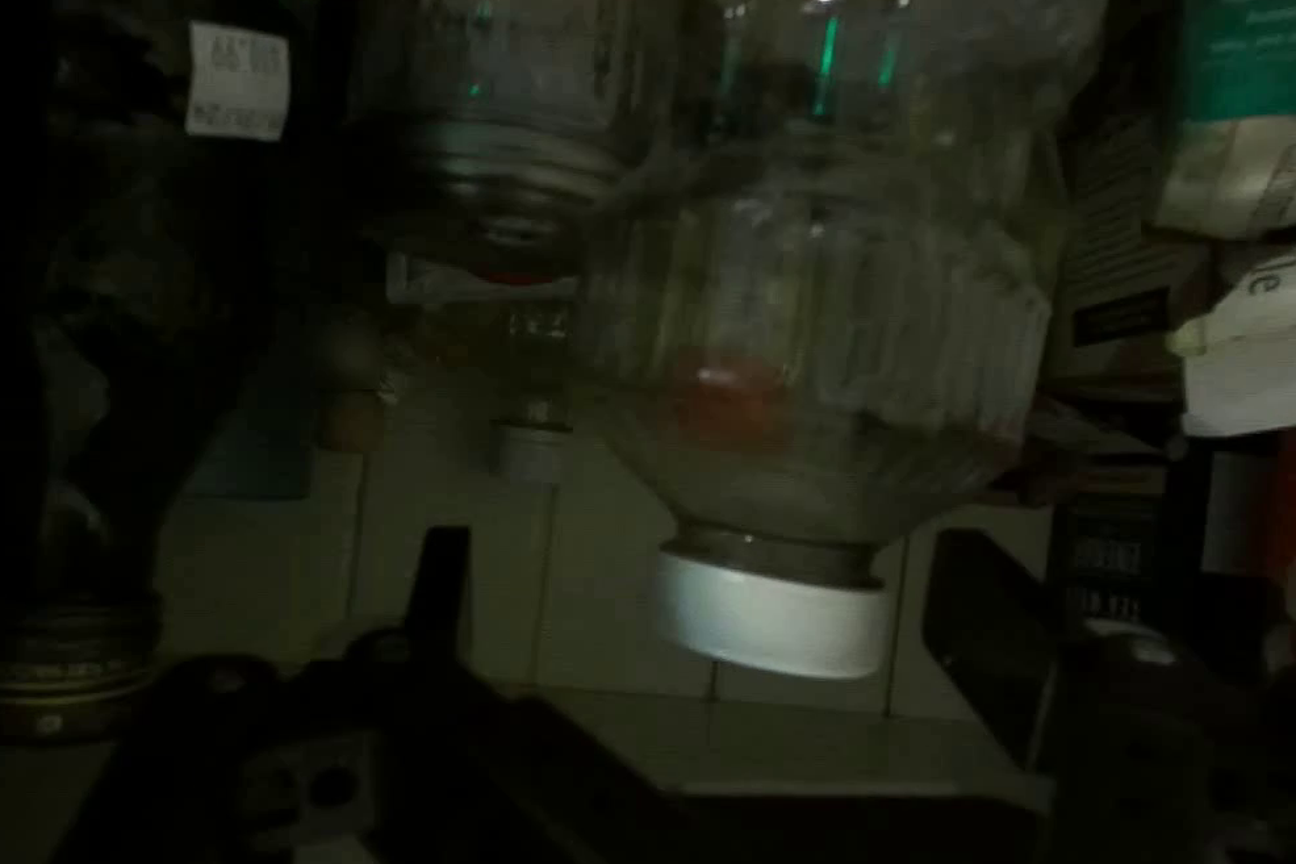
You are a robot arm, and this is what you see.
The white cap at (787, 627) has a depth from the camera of 15 centimetres.
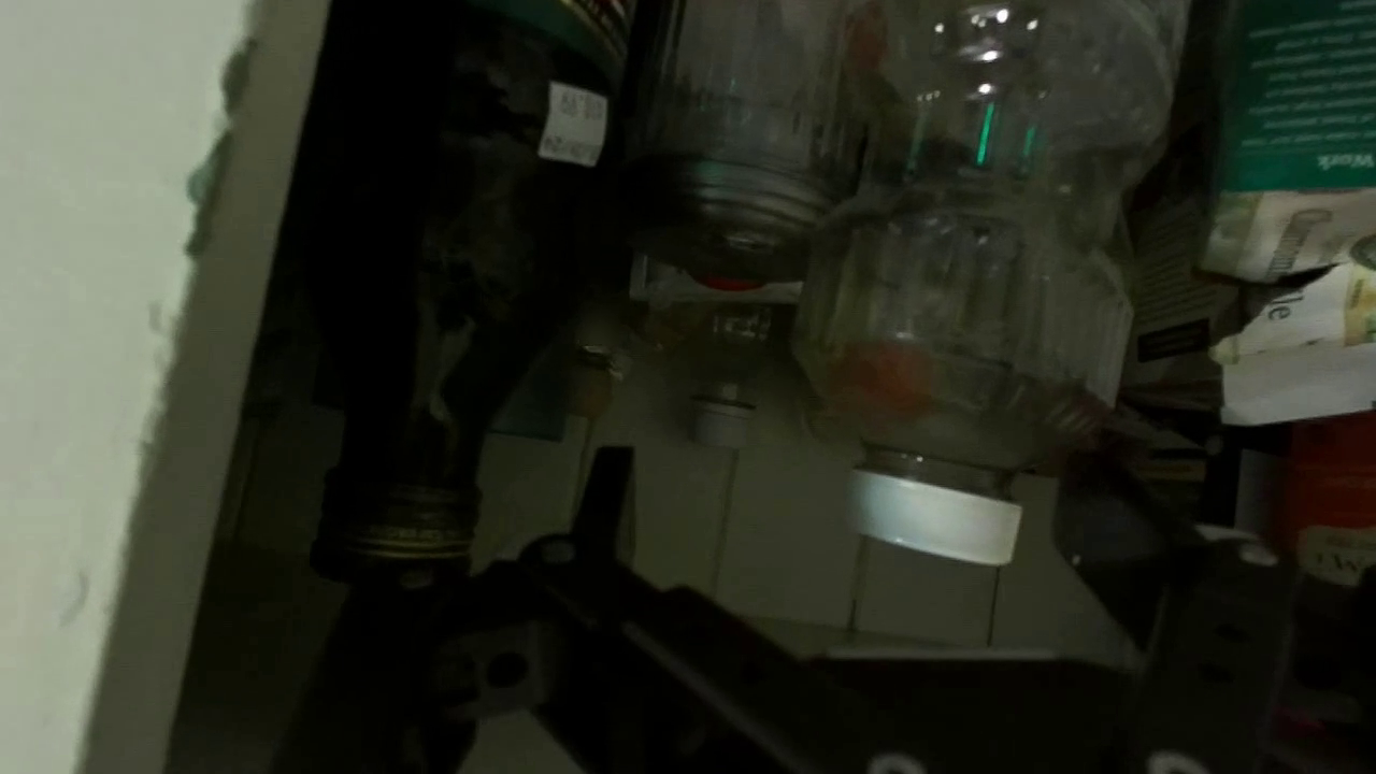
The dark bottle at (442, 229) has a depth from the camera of 18 centimetres.
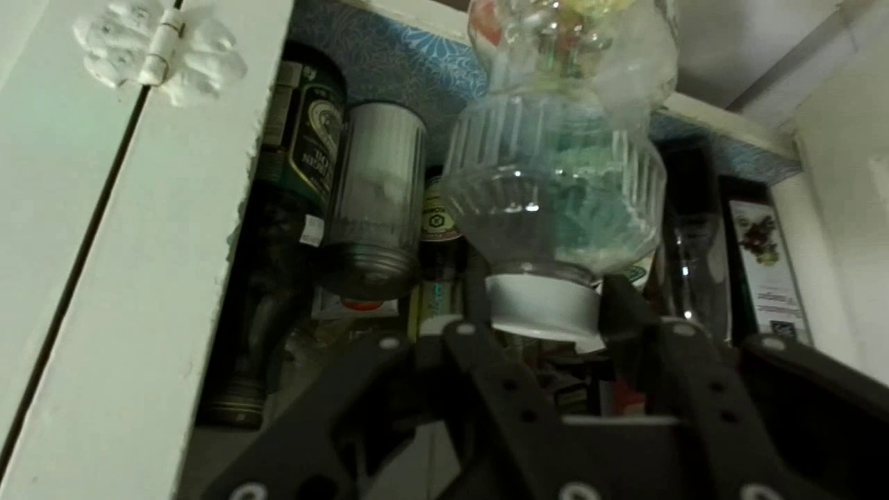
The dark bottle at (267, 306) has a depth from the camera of 28 centimetres.
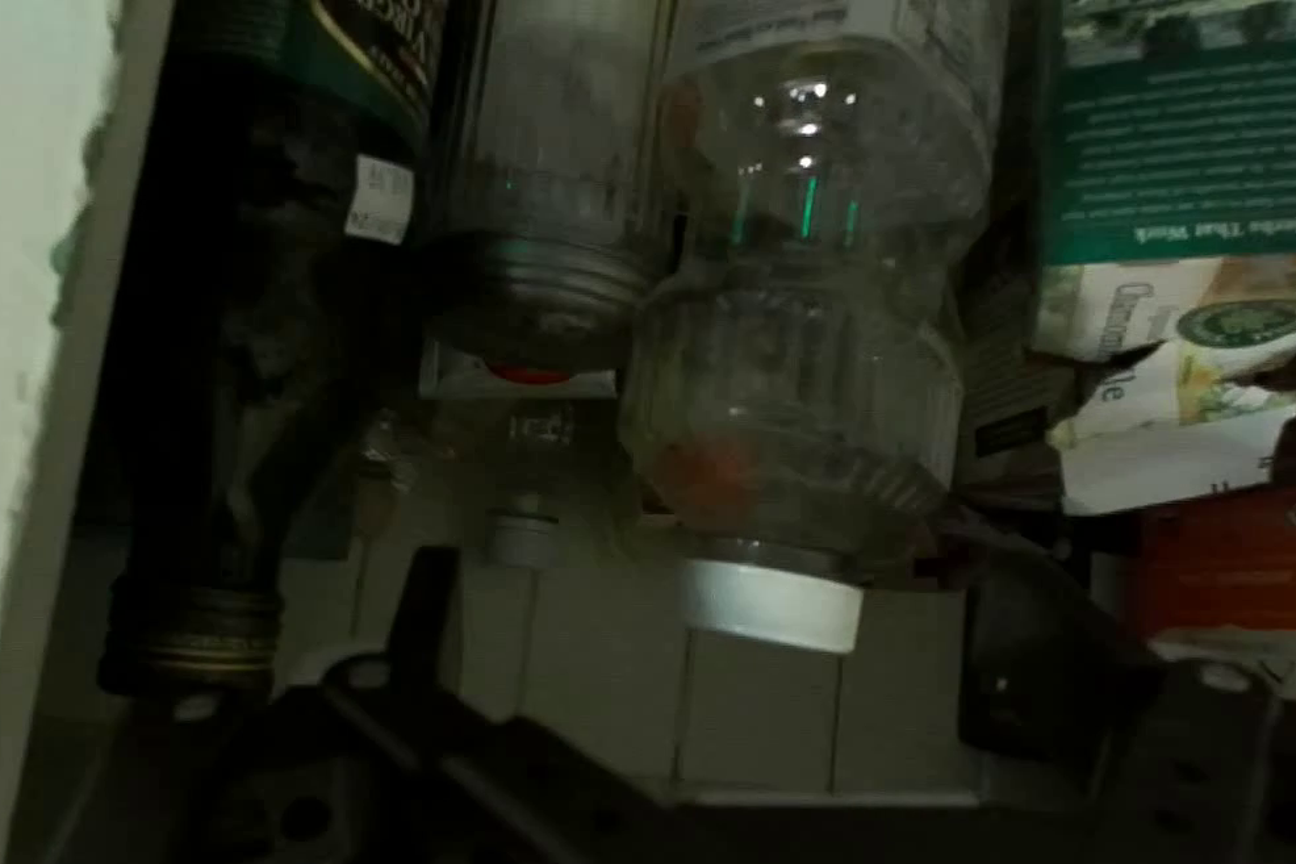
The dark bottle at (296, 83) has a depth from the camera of 20 centimetres.
